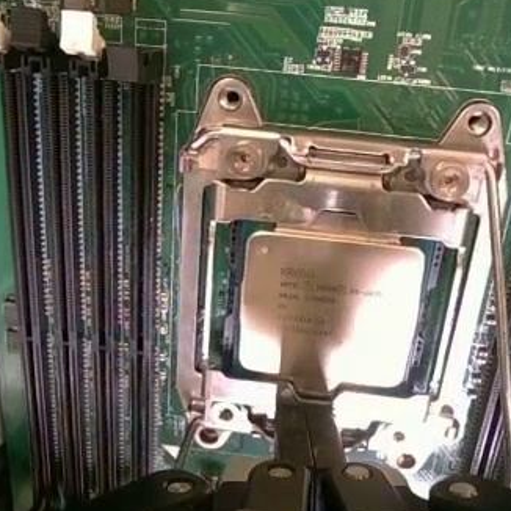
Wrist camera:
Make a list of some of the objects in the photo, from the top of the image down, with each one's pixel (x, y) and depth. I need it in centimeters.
1. black RAM slot: [14, 91], 14.1 cm
2. black RAM slot: [144, 124], 14.3 cm
3. black RAM slot: [79, 129], 14.5 cm
4. black RAM slot: [50, 129], 14.4 cm
5. black RAM slot: [94, 162], 14.6 cm
6. black RAM slot: [112, 276], 15.9 cm
7. metal CPU socket: [317, 312], 15.1 cm

